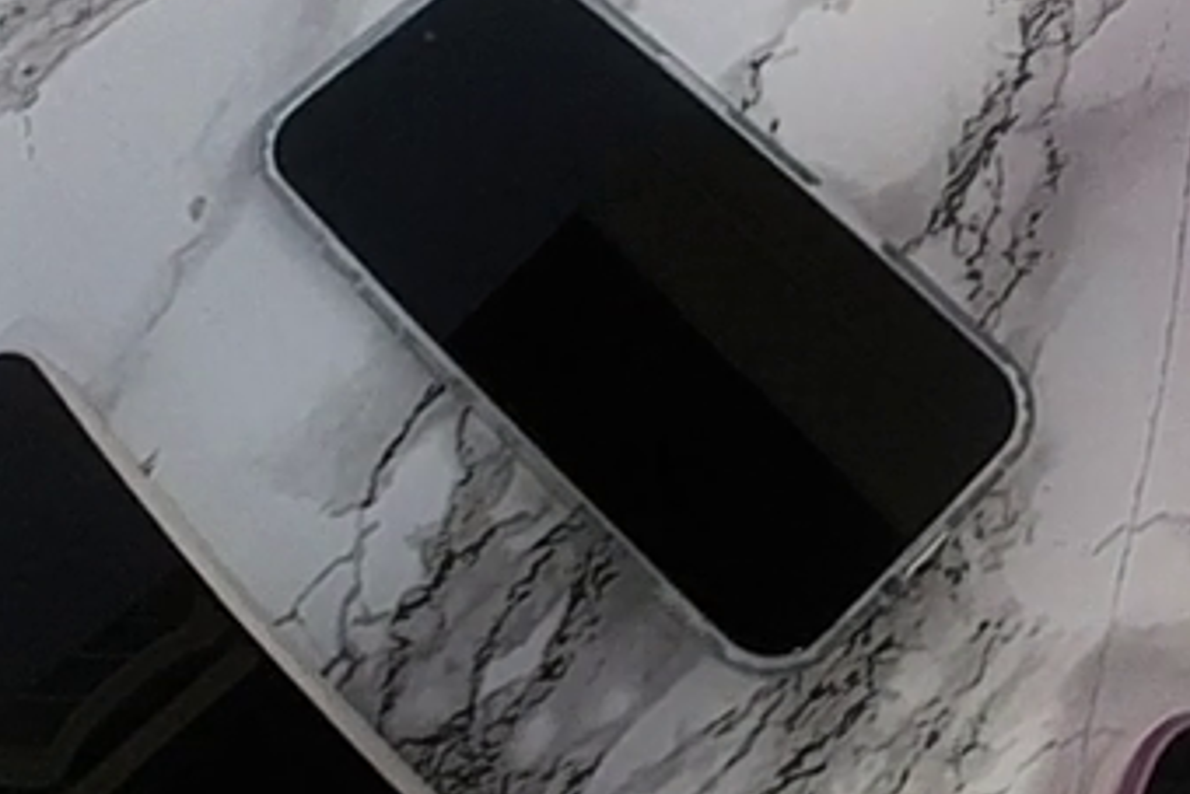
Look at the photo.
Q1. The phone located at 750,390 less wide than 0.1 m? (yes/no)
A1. Yes

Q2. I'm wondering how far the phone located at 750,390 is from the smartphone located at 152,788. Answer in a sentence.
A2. They're about 0.127 m apart.

